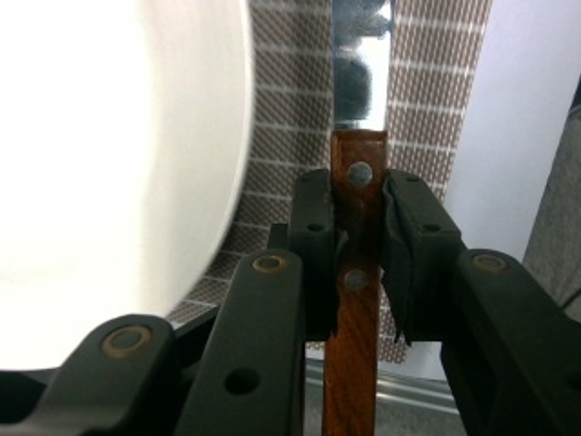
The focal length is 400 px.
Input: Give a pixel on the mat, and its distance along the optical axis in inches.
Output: (291, 109), 5.5 inches
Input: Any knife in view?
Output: yes
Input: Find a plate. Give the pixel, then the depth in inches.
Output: (80, 164), 6.0 inches
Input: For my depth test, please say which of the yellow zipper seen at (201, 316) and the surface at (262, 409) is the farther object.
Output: not visible
